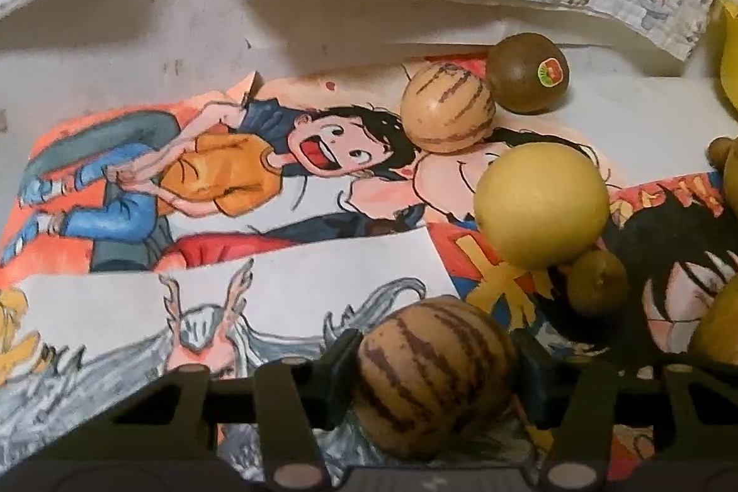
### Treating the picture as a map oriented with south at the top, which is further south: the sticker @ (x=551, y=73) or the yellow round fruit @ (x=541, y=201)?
the sticker

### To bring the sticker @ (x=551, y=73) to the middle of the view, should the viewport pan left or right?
right

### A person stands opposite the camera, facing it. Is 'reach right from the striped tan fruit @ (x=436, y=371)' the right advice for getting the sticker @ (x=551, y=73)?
no

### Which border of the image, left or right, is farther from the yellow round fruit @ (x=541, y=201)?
left

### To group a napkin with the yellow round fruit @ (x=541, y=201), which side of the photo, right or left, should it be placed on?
right

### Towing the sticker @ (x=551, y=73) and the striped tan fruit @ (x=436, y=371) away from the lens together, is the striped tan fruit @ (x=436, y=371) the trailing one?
yes

